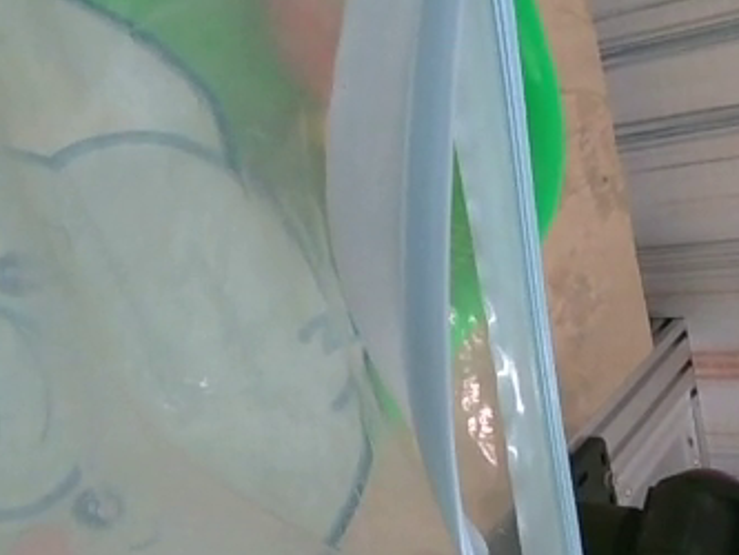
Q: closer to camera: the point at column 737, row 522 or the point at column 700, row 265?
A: point at column 737, row 522
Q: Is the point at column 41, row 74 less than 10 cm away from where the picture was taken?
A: no
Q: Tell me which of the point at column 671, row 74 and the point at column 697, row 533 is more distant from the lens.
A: point at column 671, row 74
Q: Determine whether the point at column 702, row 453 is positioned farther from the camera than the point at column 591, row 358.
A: yes
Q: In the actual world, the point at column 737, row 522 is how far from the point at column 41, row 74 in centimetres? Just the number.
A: 41.8
